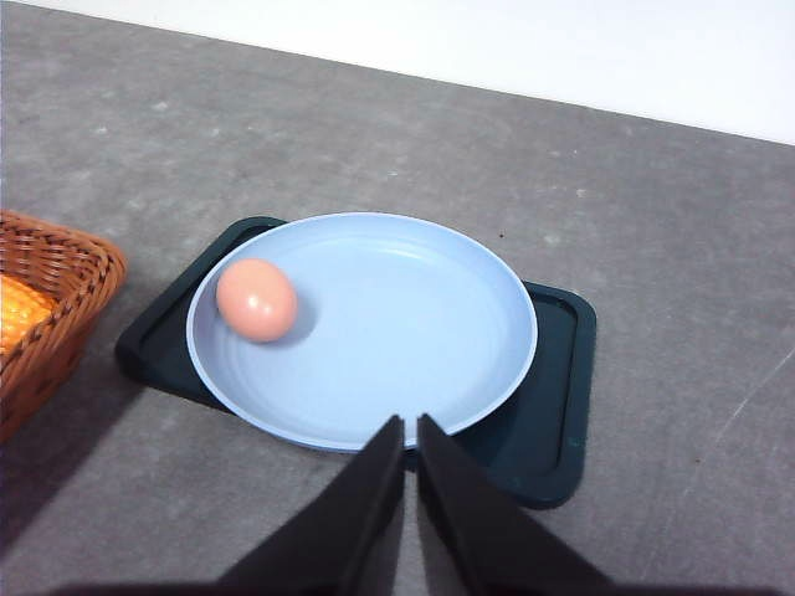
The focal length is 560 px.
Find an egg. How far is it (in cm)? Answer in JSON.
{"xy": [255, 294], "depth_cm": 30.7}
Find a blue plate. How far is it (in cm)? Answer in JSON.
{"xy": [415, 323], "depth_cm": 34.8}
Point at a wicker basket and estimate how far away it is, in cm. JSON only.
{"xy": [72, 266], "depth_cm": 30.6}
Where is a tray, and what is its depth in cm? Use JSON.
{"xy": [528, 446], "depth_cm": 29.4}
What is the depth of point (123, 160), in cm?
48.5
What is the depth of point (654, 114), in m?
0.627
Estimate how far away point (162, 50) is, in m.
0.677
